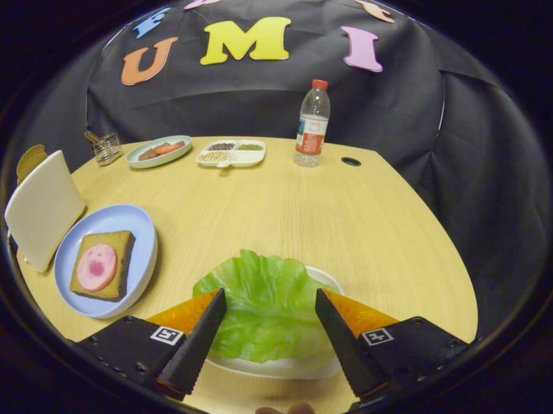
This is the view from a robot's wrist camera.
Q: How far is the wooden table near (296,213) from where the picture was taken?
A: Approximately 0.284 m
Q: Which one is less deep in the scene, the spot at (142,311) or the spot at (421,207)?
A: The spot at (142,311)
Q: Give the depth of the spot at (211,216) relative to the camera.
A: Approximately 0.274 m
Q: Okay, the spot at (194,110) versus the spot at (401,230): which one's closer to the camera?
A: The spot at (401,230)
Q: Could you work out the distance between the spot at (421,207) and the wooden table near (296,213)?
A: Approximately 0.271 m
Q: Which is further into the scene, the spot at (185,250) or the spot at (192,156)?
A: The spot at (192,156)
